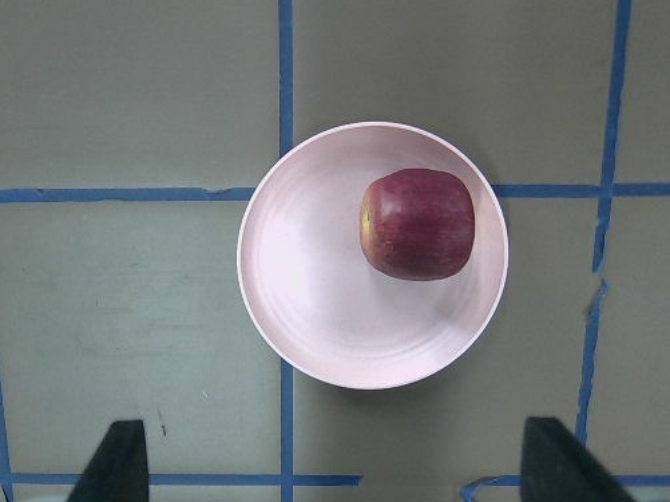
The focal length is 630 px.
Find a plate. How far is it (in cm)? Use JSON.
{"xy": [359, 328], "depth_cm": 48.5}
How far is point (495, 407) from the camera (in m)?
0.502
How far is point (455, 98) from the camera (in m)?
0.455
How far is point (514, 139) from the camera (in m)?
0.460
